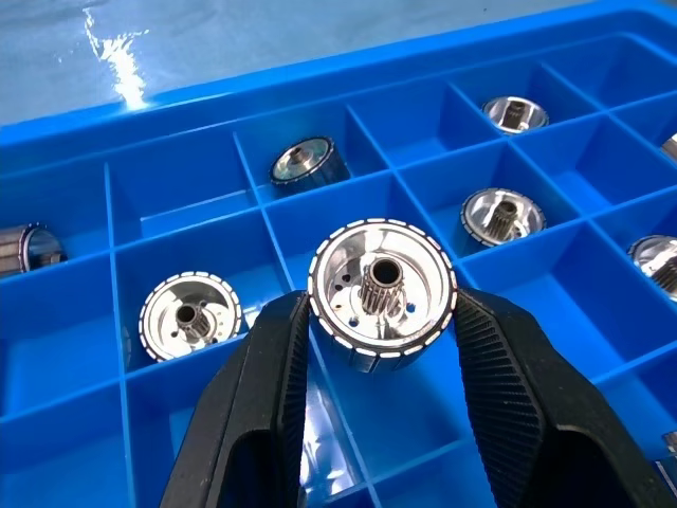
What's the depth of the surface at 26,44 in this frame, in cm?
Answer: ~30.3 centimeters.
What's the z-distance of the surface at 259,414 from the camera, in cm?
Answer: ~6.1 centimeters.
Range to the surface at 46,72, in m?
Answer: ~0.281 meters.
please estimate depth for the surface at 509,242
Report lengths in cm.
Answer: ~14.4 centimeters.
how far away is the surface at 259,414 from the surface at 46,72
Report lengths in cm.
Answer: ~32.2 centimeters.
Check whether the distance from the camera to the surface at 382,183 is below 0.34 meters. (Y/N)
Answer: Y.
